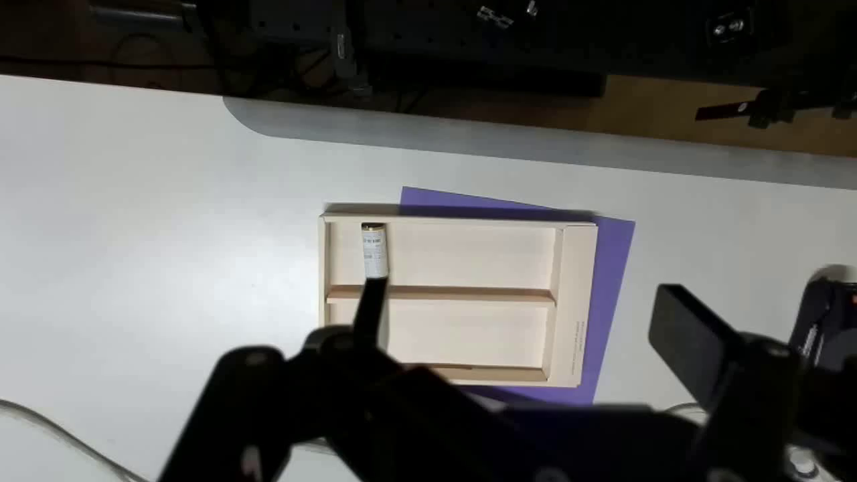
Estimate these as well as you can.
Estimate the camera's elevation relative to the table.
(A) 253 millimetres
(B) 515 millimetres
B
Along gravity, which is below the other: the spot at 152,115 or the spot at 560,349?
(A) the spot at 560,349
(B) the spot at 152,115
B
